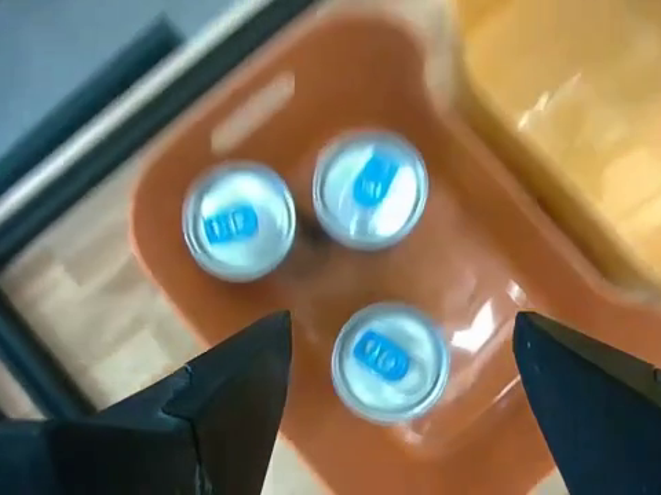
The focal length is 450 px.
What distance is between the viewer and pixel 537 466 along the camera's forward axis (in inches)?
9.81

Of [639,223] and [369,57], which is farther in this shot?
[639,223]

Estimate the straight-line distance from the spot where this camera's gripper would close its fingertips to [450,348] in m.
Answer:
0.229

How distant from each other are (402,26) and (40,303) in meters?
0.327

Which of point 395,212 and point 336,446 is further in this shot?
point 336,446

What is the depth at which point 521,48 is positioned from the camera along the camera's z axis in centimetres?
32.9

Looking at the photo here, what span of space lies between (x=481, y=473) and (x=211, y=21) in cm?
38.9

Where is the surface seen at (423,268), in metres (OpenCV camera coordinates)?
(0.069, 0.016, 0.326)

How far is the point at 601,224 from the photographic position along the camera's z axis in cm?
24.9

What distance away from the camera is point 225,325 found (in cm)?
24.6

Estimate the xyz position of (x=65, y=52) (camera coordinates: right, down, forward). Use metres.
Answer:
(-0.726, -0.536, 1.280)

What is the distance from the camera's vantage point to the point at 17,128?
4.194 ft

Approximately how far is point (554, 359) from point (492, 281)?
0.810 ft

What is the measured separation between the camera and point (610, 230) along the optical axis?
0.245 meters

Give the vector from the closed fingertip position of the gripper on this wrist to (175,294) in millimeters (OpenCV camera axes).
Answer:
(-95, 3, 119)

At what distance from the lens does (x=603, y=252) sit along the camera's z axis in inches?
10.44

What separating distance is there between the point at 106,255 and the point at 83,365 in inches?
3.33

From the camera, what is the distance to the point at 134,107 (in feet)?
1.147

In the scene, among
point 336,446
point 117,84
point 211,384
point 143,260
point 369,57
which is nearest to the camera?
point 211,384

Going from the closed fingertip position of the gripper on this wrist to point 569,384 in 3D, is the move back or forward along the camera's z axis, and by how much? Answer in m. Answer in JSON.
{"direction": "back", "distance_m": 0.029}

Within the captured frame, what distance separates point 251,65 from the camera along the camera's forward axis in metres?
0.234

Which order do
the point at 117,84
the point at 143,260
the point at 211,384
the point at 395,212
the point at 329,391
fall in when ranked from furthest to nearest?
1. the point at 117,84
2. the point at 329,391
3. the point at 143,260
4. the point at 395,212
5. the point at 211,384

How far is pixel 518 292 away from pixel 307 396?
0.168 m

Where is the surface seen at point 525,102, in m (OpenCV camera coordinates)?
(0.148, -0.110, 0.327)

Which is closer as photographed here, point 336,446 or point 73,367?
point 336,446

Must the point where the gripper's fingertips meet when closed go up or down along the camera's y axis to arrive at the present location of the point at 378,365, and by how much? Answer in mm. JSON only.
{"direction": "down", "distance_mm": 38}

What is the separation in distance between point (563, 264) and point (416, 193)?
0.121 meters
